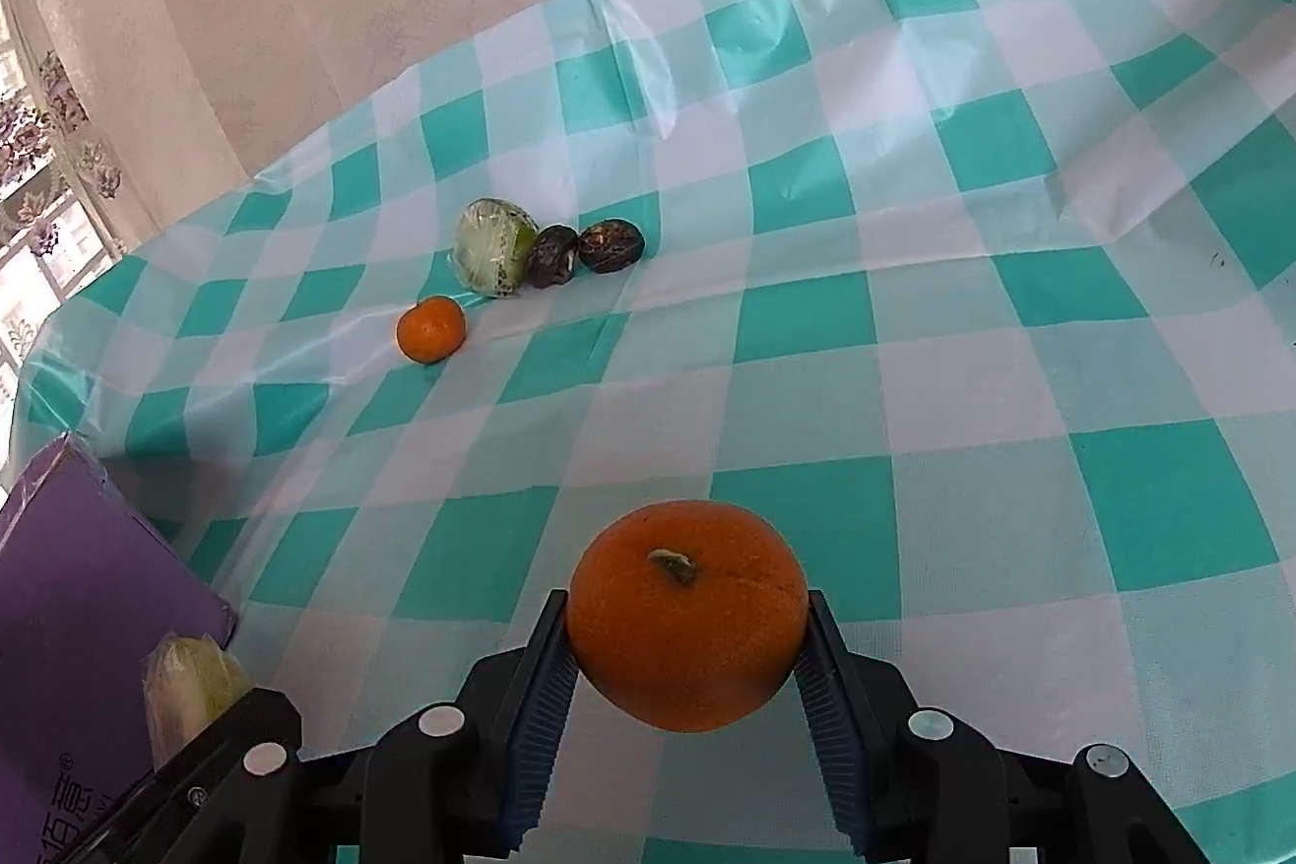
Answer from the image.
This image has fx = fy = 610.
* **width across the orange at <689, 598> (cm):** 4.2
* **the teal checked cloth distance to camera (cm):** 21.2
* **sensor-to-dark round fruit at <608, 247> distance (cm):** 32.1
